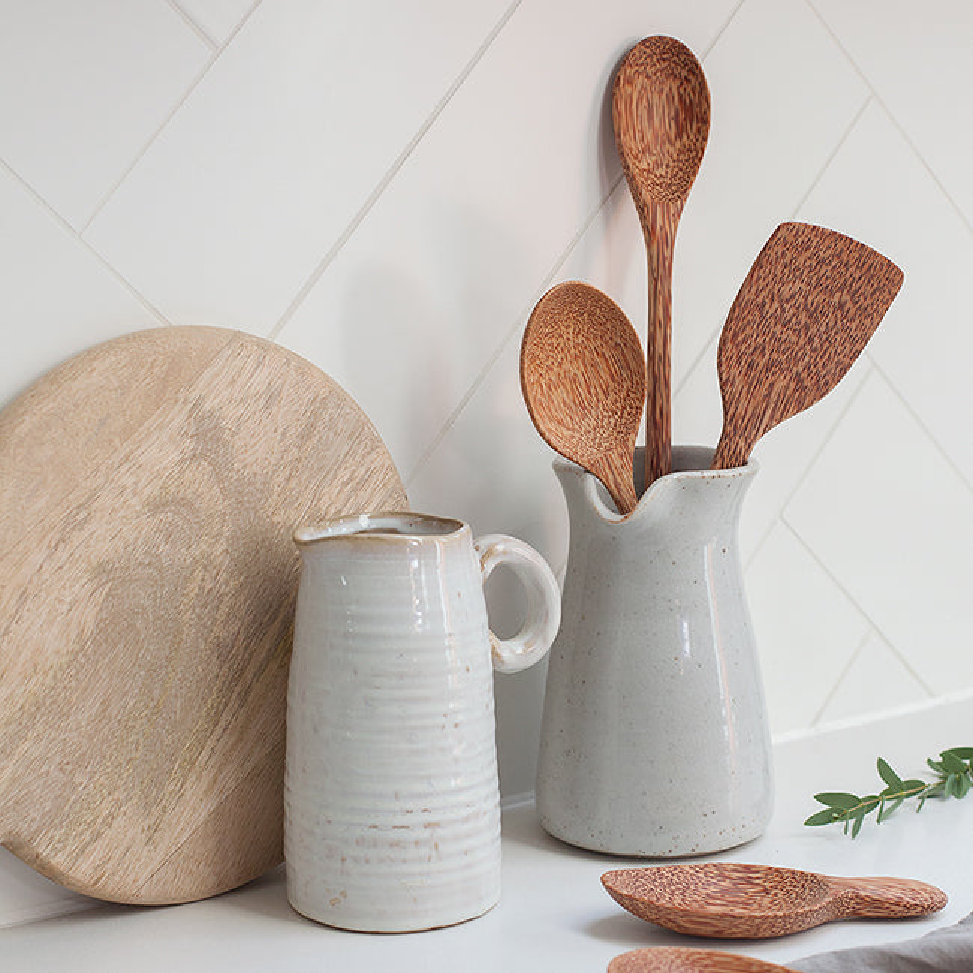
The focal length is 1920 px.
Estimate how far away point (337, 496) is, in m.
0.900
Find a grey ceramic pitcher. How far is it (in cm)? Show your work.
Position in the image: (654, 671)
Edge pixels: (651, 853), (678, 446)
Size in the image = √((678 − 651)² + (853 − 446)²) = 408 px
Actual size ≈ 19.3 cm
Distance from the camera = focal length × actual size / size in the image = 1920 × 19.3 / 408 = 90.8 cm
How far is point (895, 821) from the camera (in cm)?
98.3
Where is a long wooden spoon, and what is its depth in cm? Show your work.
Position in the image: (657, 190)
Edge pixels: (648, 482), (662, 38)
Size in the image = √((662 − 648)² + (482 − 38)²) = 444 px
Actual size ≈ 23.0 cm
Distance from the camera = focal length × actual size / size in the image = 1920 × 23.0 / 444 = 99.5 cm
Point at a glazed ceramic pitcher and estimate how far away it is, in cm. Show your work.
Position in the image: (398, 720)
Edge pixels: (377, 930), (419, 517)
Size in the image = √((419 − 377)² + (930 − 517)²) = 415 px
Actual size ≈ 18.0 cm
Distance from the camera = focal length × actual size / size in the image = 1920 × 18.0 / 415 = 83.3 cm
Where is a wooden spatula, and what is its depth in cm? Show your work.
Position in the image: (797, 328)
Edge pixels: (713, 466), (851, 238)
Size in the image = √((851 − 713)² + (466 − 238)²) = 267 px
Actual size ≈ 13.0 cm
Distance from the camera = focal length × actual size / size in the image = 1920 × 13.0 / 267 = 93.5 cm
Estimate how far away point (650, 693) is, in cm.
90.4
